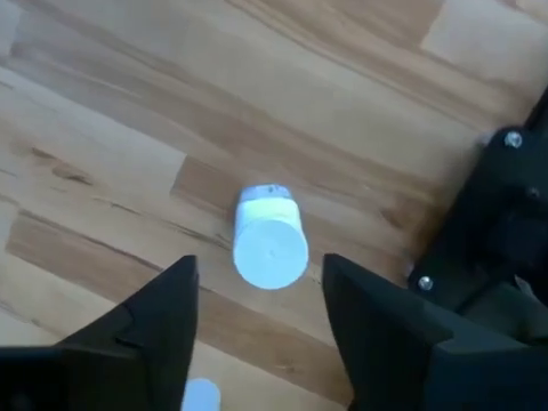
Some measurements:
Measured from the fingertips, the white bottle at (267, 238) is 8.2 centimeters away.
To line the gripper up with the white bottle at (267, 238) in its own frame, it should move 0.8 centimeters to the right and 2.6 centimeters down.
